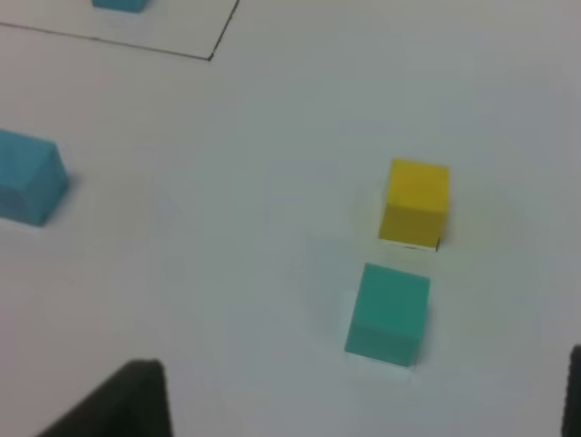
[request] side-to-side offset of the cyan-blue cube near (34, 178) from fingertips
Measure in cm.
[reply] left by 18.6 cm
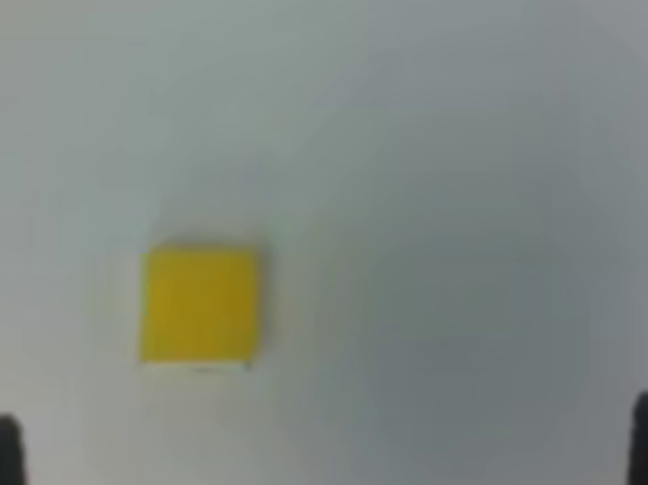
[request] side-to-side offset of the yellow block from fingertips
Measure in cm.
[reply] left by 2.7 cm
